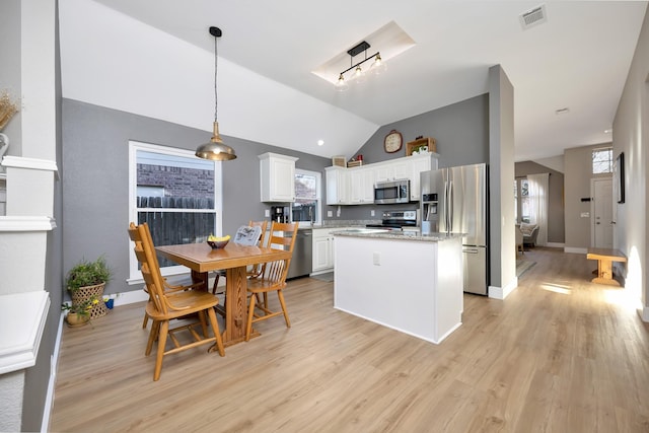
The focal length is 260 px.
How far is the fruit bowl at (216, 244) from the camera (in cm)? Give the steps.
Endpoints: (206, 242), (229, 242)
Actual size ≈ 22.5 cm
Size in the image = 229 - 206 = 23 px
Distance from the camera = focal length × actual size / size in the image = 260 × 22.5 / 23 = 254.3 cm
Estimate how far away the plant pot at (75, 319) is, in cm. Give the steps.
Endpoints: (64, 319), (90, 320)
Actual size ≈ 26.1 cm
Size in the image = √((90 - 64)² + (320 - 319)²) = 26 px
Distance from the camera = focal length × actual size / size in the image = 260 × 26.1 / 26 = 261.0 cm
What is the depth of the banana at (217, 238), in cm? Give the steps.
Endpoints: (206, 238), (230, 238)
Actual size ≈ 23.5 cm
Size in the image = 230 - 206 = 24 px
Distance from the camera = focal length × actual size / size in the image = 260 × 23.5 / 24 = 254.6 cm
